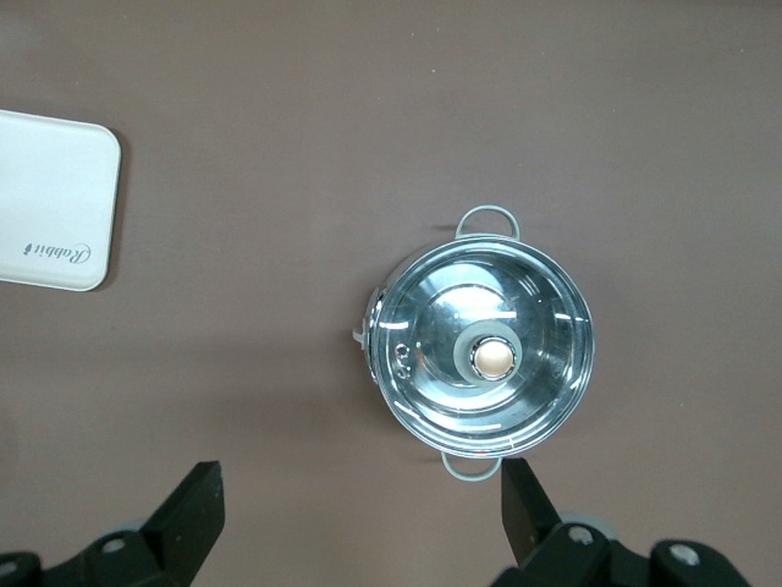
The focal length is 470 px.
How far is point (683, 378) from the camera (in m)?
0.645
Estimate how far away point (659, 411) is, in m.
0.648
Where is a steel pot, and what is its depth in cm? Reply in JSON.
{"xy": [477, 339], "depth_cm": 47.2}
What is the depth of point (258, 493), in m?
0.649
